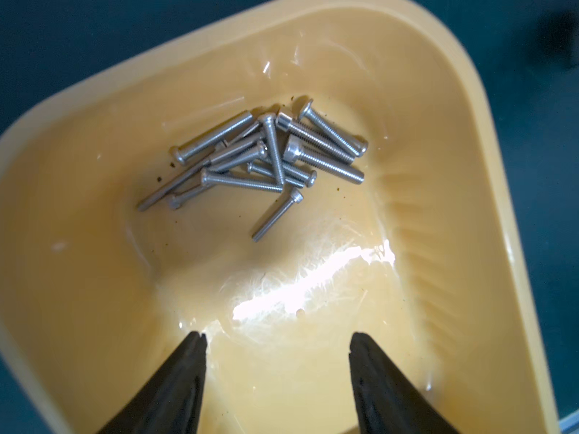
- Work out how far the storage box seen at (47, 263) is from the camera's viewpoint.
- ~3.1 inches
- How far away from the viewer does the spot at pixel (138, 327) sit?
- ~4.6 inches
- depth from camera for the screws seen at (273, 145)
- ~4.8 inches
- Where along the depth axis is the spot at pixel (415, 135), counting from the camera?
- ~4.0 inches
